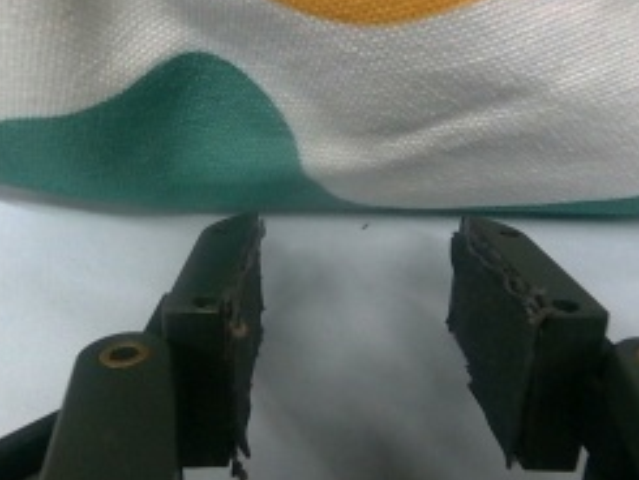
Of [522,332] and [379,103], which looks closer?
[522,332]

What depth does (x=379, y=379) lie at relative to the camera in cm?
10.8

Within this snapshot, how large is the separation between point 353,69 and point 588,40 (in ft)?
0.120

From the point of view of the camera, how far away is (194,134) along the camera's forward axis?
102mm

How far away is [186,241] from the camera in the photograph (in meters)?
0.121

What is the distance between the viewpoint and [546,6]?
8.5cm

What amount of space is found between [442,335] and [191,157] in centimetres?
6.0

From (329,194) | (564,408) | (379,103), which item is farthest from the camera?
(329,194)

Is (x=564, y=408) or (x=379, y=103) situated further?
(x=379, y=103)

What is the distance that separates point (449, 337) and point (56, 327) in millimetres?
78

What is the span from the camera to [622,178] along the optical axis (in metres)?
0.109

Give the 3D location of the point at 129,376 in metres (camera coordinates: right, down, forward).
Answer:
(-0.022, 0.015, 0.063)

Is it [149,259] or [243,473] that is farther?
[149,259]

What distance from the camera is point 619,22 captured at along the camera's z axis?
8.9 cm

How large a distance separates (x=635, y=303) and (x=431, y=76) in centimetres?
6.9

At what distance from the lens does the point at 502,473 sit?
101 mm

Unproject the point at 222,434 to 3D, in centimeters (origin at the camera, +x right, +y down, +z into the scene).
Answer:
(-1.2, 2.5, 7.2)

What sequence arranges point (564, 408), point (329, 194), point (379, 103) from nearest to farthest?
point (564, 408) → point (379, 103) → point (329, 194)

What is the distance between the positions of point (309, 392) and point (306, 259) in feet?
0.093

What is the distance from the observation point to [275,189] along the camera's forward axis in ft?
0.373

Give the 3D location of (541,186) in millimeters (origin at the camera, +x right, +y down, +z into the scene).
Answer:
(43, -10, 112)

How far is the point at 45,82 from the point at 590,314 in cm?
8.5

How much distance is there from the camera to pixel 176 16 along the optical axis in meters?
0.083
